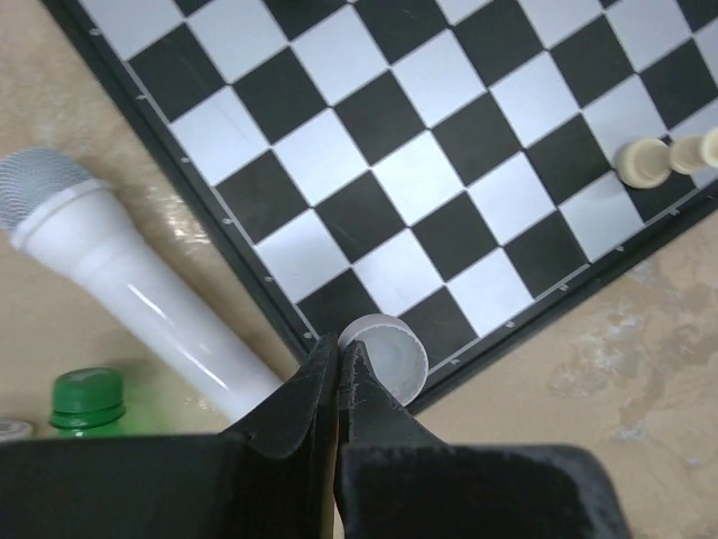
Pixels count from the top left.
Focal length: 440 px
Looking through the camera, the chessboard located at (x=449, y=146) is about 221 millimetres away.
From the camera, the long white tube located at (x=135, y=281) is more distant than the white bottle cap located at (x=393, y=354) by 53 millimetres.
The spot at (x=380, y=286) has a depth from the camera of 227 millimetres.
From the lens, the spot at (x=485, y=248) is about 229 millimetres away.
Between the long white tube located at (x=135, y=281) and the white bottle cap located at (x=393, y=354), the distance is 131 millimetres.
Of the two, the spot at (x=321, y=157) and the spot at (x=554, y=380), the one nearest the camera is the spot at (x=321, y=157).
